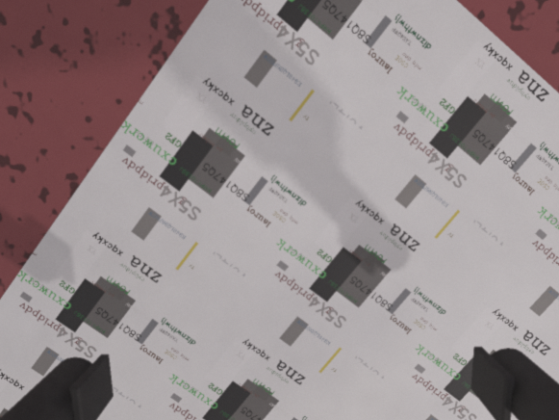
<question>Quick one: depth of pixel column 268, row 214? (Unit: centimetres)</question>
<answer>Approximately 12.7 cm.</answer>
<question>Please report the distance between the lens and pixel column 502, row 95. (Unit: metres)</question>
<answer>Approximately 0.120 m.</answer>
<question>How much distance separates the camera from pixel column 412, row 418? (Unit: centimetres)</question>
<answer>Approximately 13.9 cm.</answer>
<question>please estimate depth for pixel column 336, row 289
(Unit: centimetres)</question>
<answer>Approximately 13.1 cm.</answer>
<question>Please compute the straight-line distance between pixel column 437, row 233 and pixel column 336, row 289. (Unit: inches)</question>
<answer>Approximately 1.6 in.</answer>
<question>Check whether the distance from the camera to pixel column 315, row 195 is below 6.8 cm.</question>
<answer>No.</answer>
